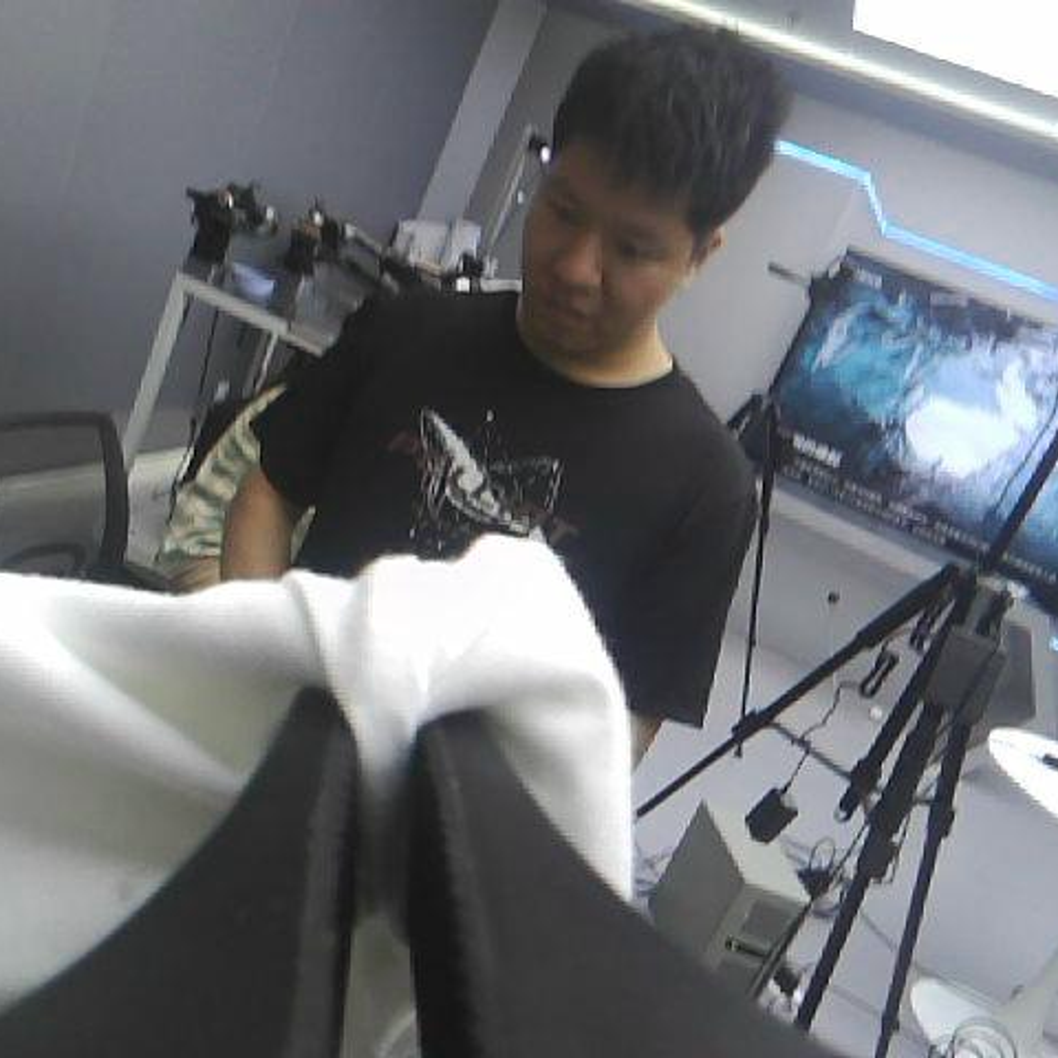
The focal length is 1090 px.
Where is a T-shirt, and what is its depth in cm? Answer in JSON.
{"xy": [426, 439], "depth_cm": 98.5}
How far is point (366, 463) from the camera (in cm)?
102.3
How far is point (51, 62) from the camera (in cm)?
323.0
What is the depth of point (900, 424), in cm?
500.1
